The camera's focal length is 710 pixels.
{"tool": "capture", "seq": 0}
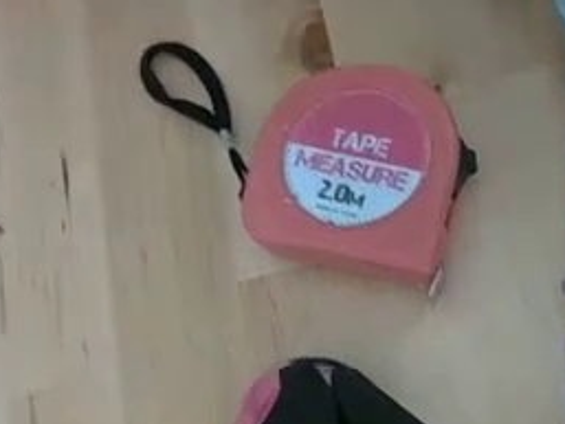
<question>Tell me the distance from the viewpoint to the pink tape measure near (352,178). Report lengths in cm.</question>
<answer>19.9</answer>
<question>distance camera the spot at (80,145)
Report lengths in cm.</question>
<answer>25.7</answer>
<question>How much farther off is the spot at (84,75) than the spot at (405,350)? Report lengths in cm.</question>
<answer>6.8</answer>
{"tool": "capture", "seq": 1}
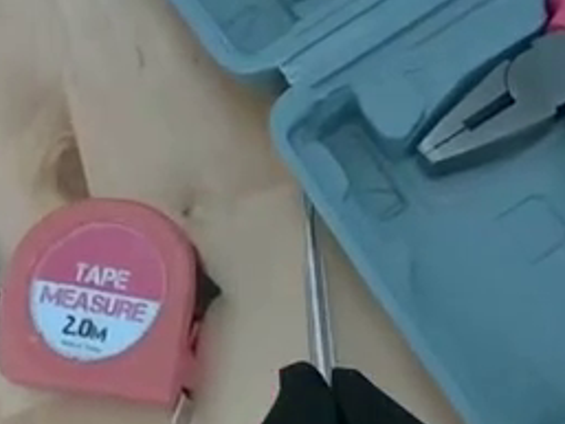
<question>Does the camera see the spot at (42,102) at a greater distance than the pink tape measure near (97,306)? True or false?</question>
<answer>True</answer>
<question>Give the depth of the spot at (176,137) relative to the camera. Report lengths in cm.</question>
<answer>23.9</answer>
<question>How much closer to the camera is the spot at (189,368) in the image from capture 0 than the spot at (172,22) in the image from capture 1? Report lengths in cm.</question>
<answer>4.1</answer>
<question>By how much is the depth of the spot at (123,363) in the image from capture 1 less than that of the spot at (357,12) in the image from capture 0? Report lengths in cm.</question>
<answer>4.9</answer>
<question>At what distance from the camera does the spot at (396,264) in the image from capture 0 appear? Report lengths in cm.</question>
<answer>18.8</answer>
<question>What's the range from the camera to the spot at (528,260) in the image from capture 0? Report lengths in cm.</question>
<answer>19.7</answer>
